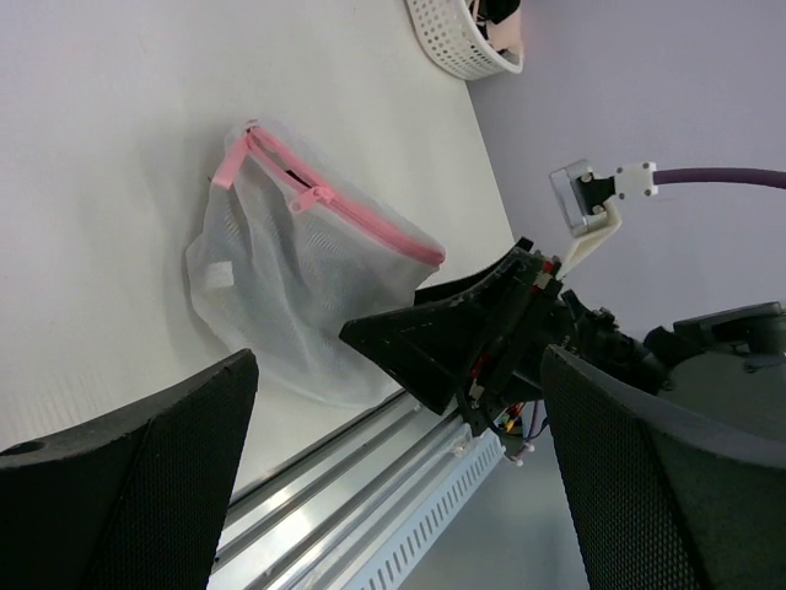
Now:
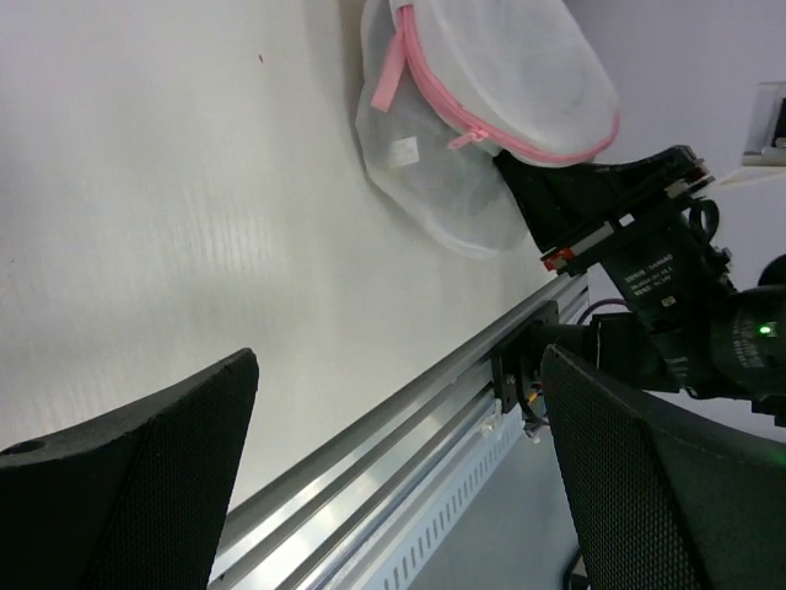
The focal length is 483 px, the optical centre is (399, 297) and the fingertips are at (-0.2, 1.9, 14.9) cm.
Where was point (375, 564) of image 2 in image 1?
[355, 564]
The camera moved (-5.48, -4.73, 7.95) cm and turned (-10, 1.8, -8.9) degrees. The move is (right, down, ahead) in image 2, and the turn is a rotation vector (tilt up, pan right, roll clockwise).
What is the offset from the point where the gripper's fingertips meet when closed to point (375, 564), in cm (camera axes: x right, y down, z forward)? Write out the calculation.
Match in image 1: (355, 564)
Lens distortion: small
Without the rotation = (355, 564) rotated by (10, -1.8, 8.9) degrees = (312, 454)
Disparity in y = 454 - 564 = -110 px
Pixels from centre = 454 - 297 = 157 px
Depth = (focal length * move down - pixels from centre * move ahead) / disparity = (483 * (-4.73) - 157 * 7.95) / (-110) = (-2284.59 - 1248.15) / (-110) = -3532.74 / (-110) = 32.1 cm
Right of the camera ~ -1.6 cm
Down from the camera ~ 18.0 cm
Offset = (right, down, depth) - fingertips = (-1.6, 18.0, 32.1) - (-0.2, 1.9, 14.9) = (-1.4, 16.1, 17.2) cm
Would the fingertips close on that exact spot? no
